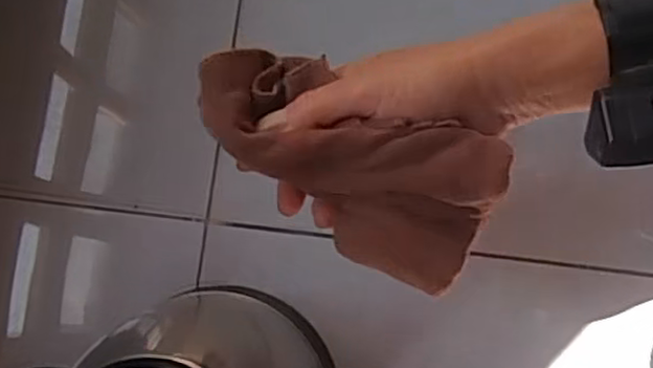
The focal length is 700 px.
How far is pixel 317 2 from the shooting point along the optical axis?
945 mm

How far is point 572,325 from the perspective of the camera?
0.501 metres

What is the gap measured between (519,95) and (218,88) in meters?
0.148

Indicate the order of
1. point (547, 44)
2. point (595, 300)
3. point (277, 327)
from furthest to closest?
point (595, 300)
point (277, 327)
point (547, 44)

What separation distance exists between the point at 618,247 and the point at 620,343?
6.7 centimetres

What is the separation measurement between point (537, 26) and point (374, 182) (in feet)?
0.357

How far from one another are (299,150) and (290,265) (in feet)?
0.615

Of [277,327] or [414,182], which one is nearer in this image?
[414,182]

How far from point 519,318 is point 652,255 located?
0.104 m

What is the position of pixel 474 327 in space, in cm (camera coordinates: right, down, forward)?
(10.7, 10.3, 50.8)

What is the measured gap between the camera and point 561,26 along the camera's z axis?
333 millimetres

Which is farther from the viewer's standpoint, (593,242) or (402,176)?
(593,242)

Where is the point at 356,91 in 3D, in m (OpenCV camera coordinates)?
(0.015, -0.045, 0.343)

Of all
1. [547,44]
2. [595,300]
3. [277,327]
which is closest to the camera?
[547,44]

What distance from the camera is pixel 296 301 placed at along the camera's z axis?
0.510 metres

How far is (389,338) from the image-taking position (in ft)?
1.668

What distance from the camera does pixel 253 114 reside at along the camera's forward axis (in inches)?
14.04

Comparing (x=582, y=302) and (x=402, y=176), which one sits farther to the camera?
(x=582, y=302)

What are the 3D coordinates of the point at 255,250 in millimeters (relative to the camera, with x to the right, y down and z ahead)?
(-52, 48, 517)

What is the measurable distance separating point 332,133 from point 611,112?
0.422ft

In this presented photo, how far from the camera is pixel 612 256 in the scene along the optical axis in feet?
1.659

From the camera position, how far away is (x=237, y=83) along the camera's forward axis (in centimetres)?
35.0

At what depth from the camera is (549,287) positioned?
50.5 centimetres
